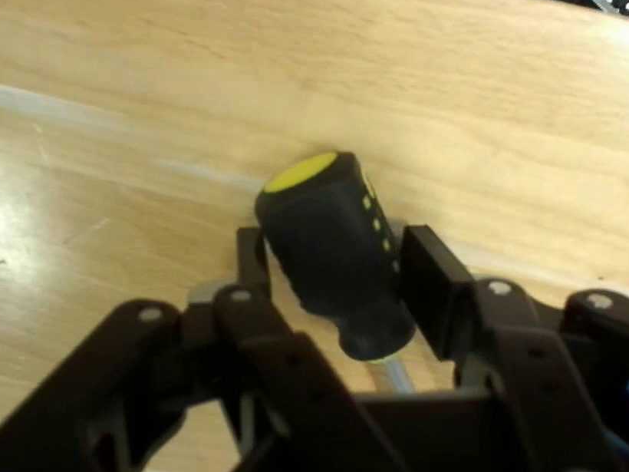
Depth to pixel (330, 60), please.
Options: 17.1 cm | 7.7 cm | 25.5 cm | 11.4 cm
17.1 cm

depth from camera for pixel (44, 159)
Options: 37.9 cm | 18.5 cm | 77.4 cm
18.5 cm

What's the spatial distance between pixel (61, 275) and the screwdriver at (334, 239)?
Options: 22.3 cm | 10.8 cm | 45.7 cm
10.8 cm

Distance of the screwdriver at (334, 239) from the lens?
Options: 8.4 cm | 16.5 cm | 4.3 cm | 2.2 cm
16.5 cm

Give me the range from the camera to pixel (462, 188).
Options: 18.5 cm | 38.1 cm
18.5 cm

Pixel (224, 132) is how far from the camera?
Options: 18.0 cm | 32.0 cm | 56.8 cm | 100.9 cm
18.0 cm

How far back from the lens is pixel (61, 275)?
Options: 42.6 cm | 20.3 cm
20.3 cm

